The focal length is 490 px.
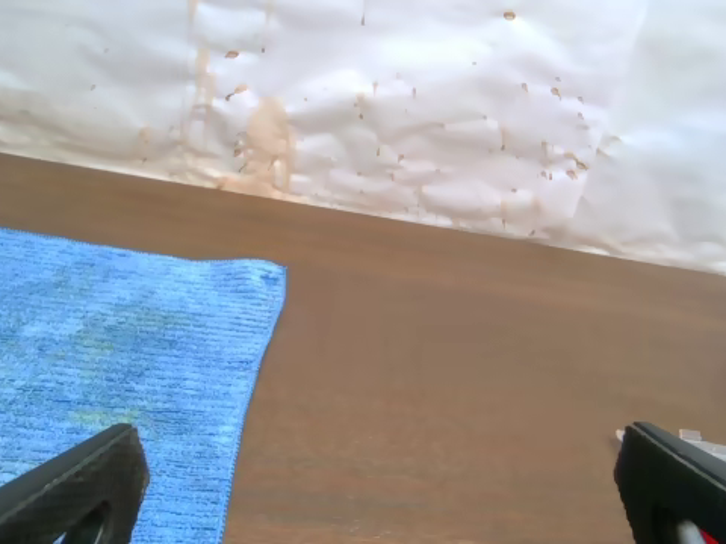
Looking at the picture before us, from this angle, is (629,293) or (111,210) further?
(629,293)

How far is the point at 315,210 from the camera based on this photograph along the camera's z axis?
24.02 inches

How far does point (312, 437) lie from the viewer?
308mm

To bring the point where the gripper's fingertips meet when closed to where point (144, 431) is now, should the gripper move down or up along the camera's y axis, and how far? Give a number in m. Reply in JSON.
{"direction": "down", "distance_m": 0.058}

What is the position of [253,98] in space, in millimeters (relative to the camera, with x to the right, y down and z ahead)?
(-127, -201, 571)

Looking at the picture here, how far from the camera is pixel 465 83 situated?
0.56 m

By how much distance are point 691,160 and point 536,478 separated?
486 mm

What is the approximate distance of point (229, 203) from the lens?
586 mm

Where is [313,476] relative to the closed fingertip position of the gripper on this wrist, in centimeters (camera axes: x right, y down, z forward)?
(-3.0, 8.3, 18.7)

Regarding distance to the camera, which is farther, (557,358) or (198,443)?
(557,358)

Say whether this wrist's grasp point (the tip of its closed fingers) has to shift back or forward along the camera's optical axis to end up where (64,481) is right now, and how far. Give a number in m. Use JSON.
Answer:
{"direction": "back", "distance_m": 0.018}

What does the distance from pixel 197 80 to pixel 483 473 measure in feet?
1.66

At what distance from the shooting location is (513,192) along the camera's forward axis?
61.2 centimetres

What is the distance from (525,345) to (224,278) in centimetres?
27.4

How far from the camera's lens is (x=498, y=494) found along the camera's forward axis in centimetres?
29.4

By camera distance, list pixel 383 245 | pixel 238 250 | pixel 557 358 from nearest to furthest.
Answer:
pixel 557 358
pixel 238 250
pixel 383 245

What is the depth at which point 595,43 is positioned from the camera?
1.751 feet

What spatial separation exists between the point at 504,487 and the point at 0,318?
363 millimetres

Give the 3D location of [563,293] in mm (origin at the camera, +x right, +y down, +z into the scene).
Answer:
(219, 24, 531)

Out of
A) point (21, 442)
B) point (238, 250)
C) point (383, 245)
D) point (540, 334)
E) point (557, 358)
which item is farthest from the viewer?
point (383, 245)

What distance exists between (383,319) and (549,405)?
15.2 centimetres

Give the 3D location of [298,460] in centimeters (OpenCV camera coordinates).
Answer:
(-3.8, 11.2, 29.1)

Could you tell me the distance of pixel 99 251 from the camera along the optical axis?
0.44 m

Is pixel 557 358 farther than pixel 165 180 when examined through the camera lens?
No

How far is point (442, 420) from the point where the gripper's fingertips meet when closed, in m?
0.26

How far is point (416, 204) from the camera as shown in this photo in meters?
0.62

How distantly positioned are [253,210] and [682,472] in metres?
0.55
